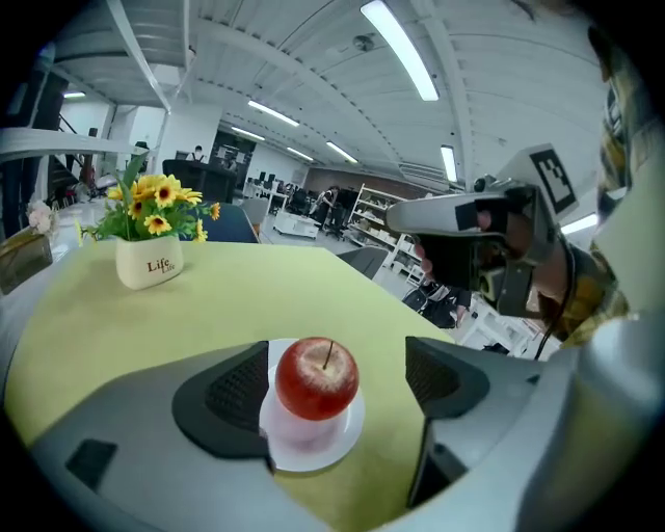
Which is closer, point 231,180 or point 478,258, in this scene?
point 478,258

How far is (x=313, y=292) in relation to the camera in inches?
13.96

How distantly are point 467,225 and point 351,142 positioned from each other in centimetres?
499.1

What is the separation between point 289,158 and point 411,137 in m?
4.01

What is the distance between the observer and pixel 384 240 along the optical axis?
4424mm

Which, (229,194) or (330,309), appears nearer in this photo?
(330,309)

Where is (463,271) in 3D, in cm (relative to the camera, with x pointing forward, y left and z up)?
(13.3, -13.2, -0.6)

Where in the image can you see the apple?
[316,377]

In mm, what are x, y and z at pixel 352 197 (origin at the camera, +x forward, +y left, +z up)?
(4803, -606, 2181)

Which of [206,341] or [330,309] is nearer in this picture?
[206,341]

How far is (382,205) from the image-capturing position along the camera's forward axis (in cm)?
447.4

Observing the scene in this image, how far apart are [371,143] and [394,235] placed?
254.6cm

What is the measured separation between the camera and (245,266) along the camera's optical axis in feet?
1.10

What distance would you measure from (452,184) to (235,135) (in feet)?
23.05

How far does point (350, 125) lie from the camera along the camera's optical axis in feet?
9.27

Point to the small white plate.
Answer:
(312, 457)

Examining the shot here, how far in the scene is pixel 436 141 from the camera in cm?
214.6

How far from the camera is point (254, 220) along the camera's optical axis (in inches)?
57.98

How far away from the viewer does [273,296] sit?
28.6 centimetres
